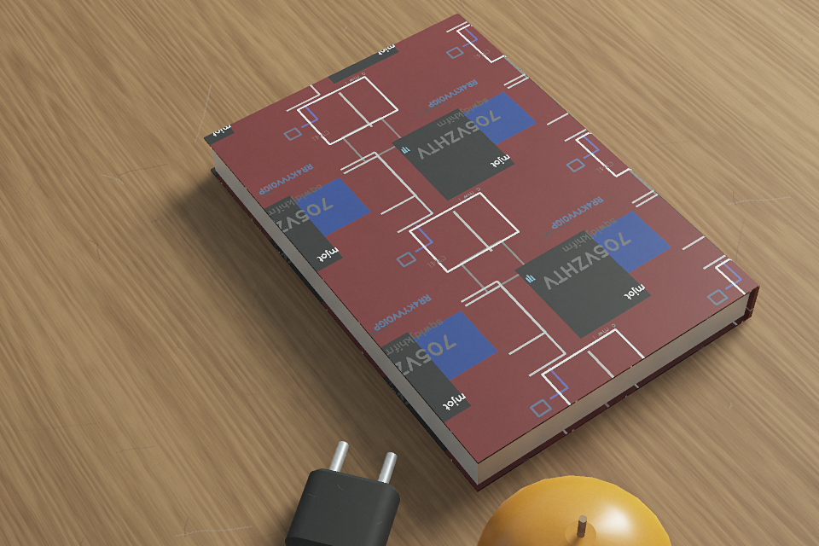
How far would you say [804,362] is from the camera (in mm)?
535

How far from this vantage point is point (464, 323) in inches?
20.67

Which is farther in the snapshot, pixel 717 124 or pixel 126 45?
pixel 126 45

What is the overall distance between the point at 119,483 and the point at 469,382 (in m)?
0.138

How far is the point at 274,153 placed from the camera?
0.585 meters

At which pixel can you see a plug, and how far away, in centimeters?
(345, 507), 48.3 centimeters

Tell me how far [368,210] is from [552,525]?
0.185 meters

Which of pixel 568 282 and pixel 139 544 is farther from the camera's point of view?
pixel 568 282

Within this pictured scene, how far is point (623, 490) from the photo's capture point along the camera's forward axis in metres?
0.443

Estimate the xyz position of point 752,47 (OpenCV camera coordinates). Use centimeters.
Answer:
(16.6, -10.9, 64.9)

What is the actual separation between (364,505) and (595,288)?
0.423 feet

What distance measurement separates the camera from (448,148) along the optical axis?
0.584 m

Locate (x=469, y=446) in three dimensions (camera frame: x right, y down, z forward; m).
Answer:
(0.022, 0.063, 0.490)

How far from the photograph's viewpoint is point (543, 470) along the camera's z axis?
0.508m

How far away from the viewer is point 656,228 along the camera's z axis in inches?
21.74

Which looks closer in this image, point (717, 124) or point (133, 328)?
point (133, 328)

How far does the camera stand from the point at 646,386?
530 mm

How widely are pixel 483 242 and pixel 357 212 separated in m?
0.055
